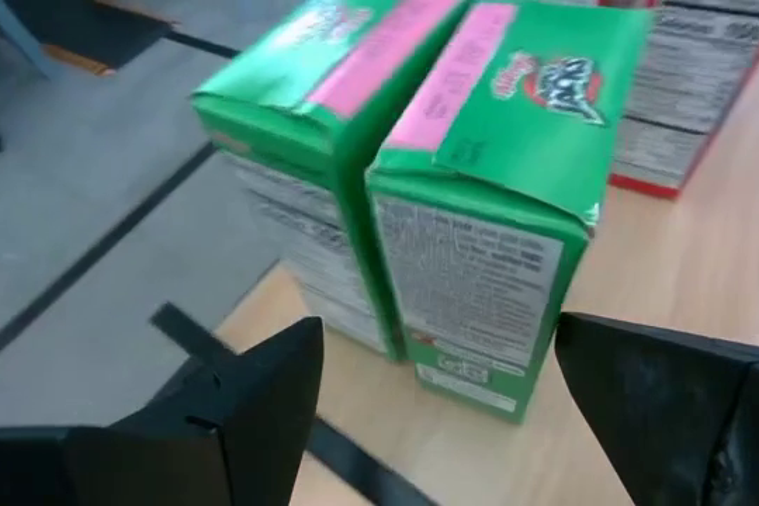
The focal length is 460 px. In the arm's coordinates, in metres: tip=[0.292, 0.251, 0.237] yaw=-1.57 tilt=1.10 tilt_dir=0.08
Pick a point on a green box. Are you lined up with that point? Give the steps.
Green box: at (487, 174)
Where the gripper would land if lowered vertically: (438, 336)
Gap right in the image ≈ 0.012 m
Gap up in the image ≈ 0.004 m
Image right, in the arm's axes = (cos(yaw), sin(yaw)) = (cos(-1.57), sin(-1.57)) = (0.001, -1.000)
Image up, in the arm's axes = (-sin(yaw), cos(yaw)) = (1.000, 0.001)
Move = gap right · image right + gap up · image up = 0.012 · (0.001, -1.000) + 0.004 · (1.000, 0.001) = (0.004, -0.012) m
New position = tip + move = (0.292, 0.251) + (0.004, -0.012) = (0.296, 0.239) m
Distance to move = √(0.004² + (-0.012)²) = 0.013 m
Lined up (within 0.02 m)? 0.013 < 0.02, so yes
